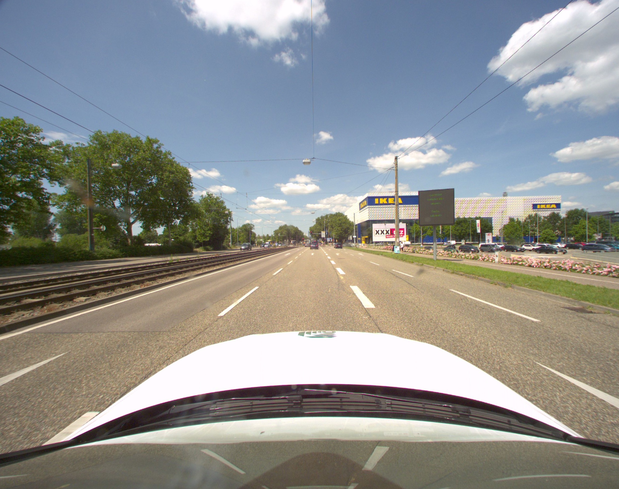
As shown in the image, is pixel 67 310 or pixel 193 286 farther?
pixel 193 286

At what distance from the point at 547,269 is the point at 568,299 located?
8022mm

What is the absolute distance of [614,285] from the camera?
7412 mm

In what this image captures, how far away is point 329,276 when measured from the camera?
10.5 meters

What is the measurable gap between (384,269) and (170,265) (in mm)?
14352

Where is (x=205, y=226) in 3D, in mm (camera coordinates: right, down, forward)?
(-27119, -4154, 57801)

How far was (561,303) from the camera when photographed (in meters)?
5.90

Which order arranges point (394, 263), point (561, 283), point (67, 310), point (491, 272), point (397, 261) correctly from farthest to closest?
1. point (397, 261)
2. point (394, 263)
3. point (491, 272)
4. point (561, 283)
5. point (67, 310)

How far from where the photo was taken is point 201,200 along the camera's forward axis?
6227 cm

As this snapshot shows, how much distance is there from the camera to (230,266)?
15.2m

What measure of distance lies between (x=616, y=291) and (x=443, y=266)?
23.8 ft

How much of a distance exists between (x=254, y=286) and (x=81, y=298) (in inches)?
189

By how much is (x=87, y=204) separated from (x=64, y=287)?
30617 millimetres

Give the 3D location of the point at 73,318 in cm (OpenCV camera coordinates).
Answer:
(-511, 158, 493)

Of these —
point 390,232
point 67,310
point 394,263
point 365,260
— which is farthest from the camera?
point 390,232

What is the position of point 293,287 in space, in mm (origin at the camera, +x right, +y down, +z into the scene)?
(-692, 1501, 7885)

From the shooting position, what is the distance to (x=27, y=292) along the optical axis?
7251mm

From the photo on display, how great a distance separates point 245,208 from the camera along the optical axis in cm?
2695

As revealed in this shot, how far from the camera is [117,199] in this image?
2868 centimetres

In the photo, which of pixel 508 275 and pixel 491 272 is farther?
pixel 491 272

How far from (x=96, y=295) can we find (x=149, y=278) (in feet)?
8.07

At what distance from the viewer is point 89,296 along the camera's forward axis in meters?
6.99

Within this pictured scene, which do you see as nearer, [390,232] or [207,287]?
[207,287]
